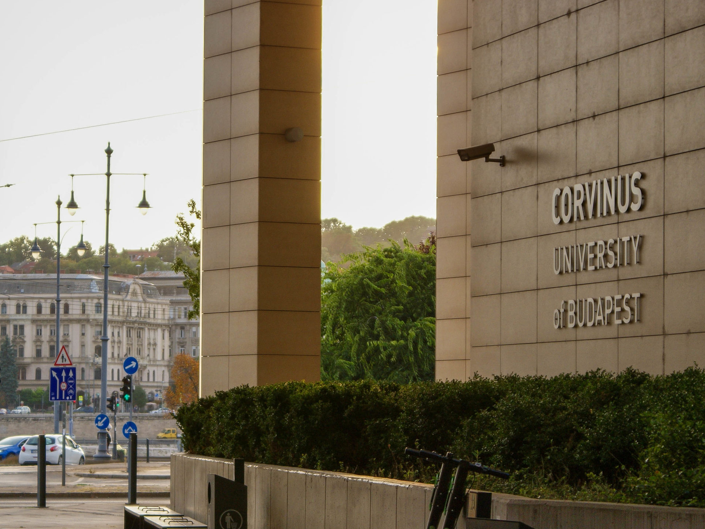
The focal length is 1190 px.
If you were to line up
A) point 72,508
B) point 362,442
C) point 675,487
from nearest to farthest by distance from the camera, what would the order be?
1. point 675,487
2. point 362,442
3. point 72,508

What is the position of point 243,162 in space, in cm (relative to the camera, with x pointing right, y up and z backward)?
(-162, 152, -1764)

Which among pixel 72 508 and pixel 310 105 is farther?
pixel 72 508

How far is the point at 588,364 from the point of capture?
527 inches

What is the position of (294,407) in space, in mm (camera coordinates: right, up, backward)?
(-506, -1241, -10316)

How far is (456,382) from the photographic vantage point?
31.5 feet

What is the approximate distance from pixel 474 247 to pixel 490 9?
3156 mm

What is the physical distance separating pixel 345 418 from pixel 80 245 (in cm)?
5054

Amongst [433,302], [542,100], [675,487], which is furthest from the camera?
[433,302]

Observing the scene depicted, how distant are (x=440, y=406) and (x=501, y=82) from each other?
291 inches

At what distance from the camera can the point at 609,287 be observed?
43.5 feet

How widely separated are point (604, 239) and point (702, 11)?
2630 millimetres

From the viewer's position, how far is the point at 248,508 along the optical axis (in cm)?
1017

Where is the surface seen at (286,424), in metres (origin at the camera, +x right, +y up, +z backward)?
(-0.58, -1.40, -10.39)

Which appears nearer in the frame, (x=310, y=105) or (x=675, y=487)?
(x=675, y=487)

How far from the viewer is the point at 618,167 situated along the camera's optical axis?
13.4 meters

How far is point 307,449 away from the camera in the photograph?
10.00 meters

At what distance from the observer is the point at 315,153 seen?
58.1 ft

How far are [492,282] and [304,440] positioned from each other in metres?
5.86

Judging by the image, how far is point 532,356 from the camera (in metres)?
14.4

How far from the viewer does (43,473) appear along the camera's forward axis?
71.1ft

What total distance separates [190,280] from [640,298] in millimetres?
16399

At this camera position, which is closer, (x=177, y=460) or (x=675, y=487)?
(x=675, y=487)
